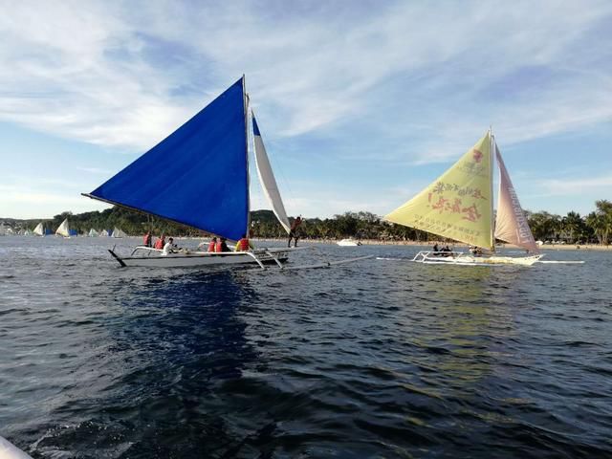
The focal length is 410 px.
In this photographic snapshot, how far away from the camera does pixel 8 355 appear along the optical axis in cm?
985

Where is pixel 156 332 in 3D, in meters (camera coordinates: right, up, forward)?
(-4.47, -3.07, 12.34)

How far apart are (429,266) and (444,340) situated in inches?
1269

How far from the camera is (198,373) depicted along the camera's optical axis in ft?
28.2

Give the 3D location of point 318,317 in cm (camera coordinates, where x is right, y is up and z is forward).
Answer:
(47, -323, 1510)

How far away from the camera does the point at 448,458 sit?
5391 mm

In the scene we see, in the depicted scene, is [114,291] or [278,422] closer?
[278,422]

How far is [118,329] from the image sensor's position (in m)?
12.6

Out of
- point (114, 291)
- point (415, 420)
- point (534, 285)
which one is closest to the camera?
point (415, 420)

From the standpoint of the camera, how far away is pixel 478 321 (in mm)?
14633

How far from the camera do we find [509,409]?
6.98 metres

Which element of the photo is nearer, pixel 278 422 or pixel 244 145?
pixel 278 422

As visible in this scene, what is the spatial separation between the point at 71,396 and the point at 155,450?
2.72 metres

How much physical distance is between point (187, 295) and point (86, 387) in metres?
12.0

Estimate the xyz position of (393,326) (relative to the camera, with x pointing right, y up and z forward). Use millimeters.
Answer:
(2888, -3204, 13633)

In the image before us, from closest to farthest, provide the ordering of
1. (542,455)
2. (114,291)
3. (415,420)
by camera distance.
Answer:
(542,455)
(415,420)
(114,291)

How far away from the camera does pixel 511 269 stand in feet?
128

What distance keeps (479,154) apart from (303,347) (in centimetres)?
3484

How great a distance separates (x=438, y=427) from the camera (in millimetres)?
6273

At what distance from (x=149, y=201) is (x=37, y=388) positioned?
21.7 m

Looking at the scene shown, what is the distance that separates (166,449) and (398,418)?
3507mm

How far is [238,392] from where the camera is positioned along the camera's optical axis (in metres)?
7.62

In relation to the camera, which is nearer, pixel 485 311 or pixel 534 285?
pixel 485 311
